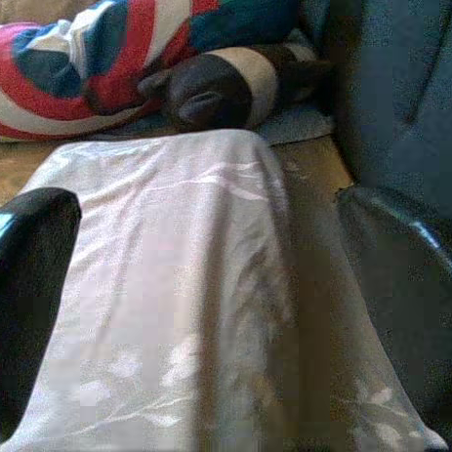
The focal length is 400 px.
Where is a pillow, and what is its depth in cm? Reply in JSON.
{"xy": [17, 81], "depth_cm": 65.3}
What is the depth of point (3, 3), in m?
1.171
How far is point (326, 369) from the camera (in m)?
0.408
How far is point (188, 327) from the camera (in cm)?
29.9
